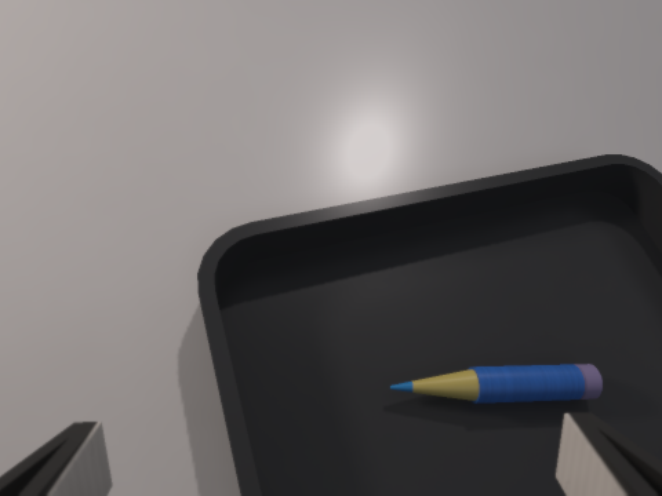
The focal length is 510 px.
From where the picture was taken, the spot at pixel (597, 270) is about 246 mm away.
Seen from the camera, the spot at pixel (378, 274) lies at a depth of 229 mm.
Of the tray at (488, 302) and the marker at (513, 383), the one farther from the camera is the tray.
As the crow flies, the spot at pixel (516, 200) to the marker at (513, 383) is 97 mm.
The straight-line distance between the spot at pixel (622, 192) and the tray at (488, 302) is 104 mm.
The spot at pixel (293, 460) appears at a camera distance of 187 mm.
